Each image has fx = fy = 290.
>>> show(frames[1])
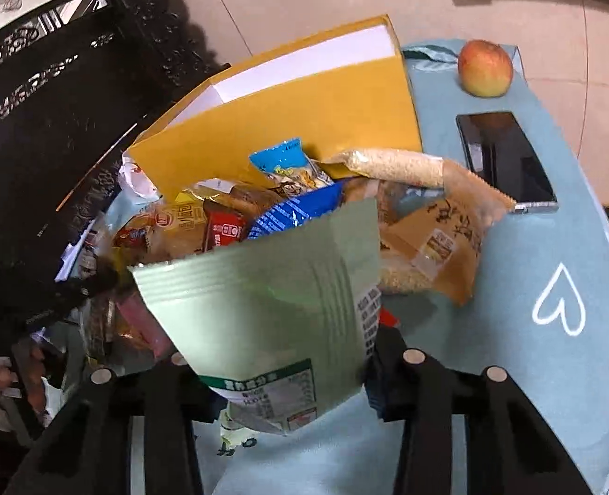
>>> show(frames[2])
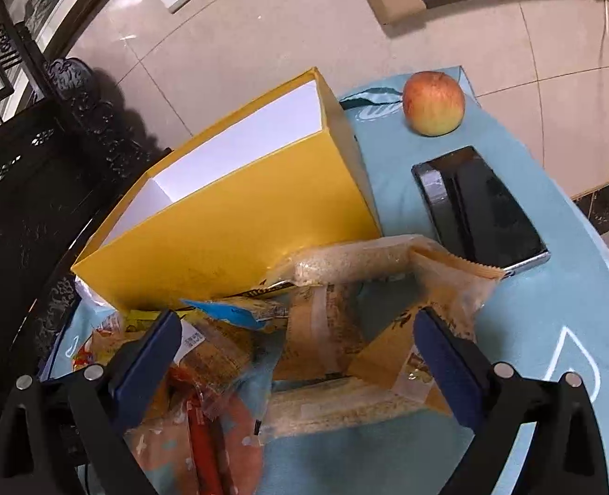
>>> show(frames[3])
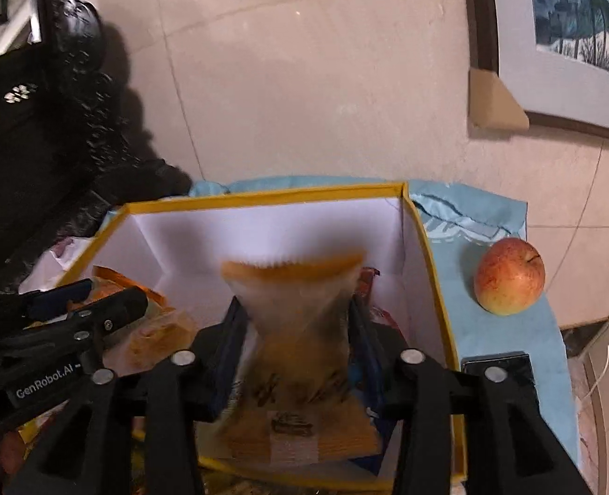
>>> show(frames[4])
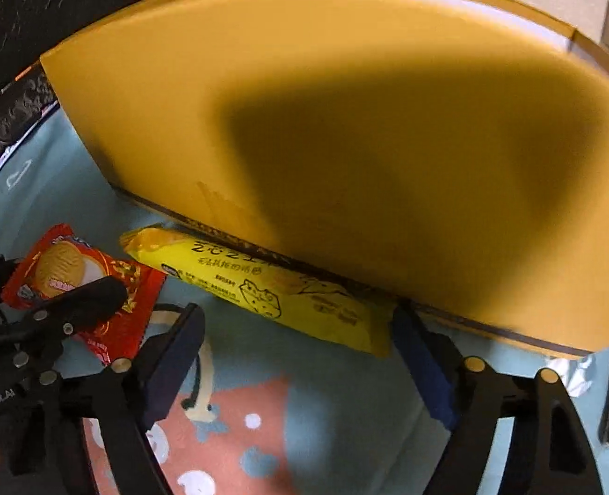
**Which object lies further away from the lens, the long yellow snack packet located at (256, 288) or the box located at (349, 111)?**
the long yellow snack packet

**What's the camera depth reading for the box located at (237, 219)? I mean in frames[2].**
about 191 mm

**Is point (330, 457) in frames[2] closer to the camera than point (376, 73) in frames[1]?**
yes

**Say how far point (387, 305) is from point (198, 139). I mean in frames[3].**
about 421 mm

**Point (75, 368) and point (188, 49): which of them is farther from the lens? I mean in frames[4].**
point (75, 368)

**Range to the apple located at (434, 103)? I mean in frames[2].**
about 261 mm

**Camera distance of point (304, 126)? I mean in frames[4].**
about 63 mm

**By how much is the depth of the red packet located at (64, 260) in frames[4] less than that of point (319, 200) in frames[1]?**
79 mm

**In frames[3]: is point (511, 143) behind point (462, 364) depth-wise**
yes

